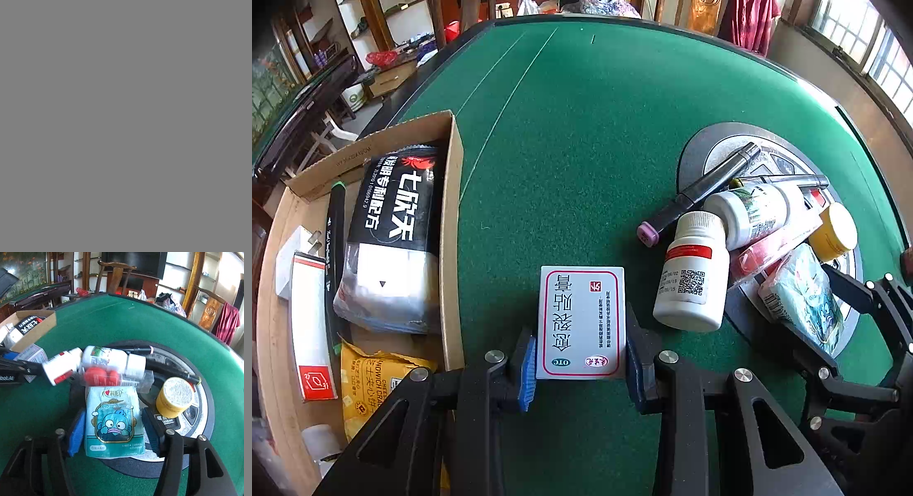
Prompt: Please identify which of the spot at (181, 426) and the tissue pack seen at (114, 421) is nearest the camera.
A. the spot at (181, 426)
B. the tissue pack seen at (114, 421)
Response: B. the tissue pack seen at (114, 421)

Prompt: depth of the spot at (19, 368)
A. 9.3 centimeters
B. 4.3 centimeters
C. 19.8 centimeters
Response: A. 9.3 centimeters

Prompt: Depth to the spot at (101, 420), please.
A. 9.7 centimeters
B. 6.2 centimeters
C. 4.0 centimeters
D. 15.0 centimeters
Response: A. 9.7 centimeters

